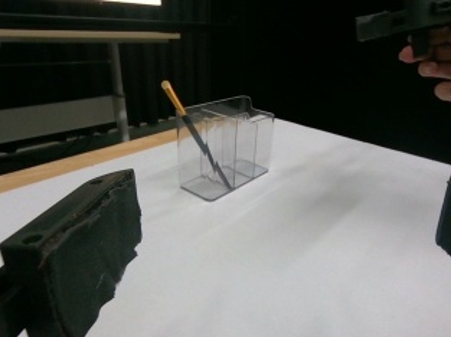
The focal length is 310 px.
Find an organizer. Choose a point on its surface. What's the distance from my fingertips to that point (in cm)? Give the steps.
Where the fingertips would meet: at (286, 194), depth ≈ 11.4 cm
Organizer: at (228, 147), depth ≈ 37.6 cm
Forward = object depth - fingertip depth = 37.6 - 11.4 = 26.2 cm
Right of the fingertips ≈ -4.7 cm
Down from the fingertips ≈ -3.8 cm
Total distance = sqrt(forward^2 + right^2 + down^2) = sqrt(26.2^2 + (-4.7)^2 + (-3.8)^2) = 26.9 cm
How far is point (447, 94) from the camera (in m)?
0.339
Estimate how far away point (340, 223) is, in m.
0.358
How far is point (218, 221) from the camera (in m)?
0.347
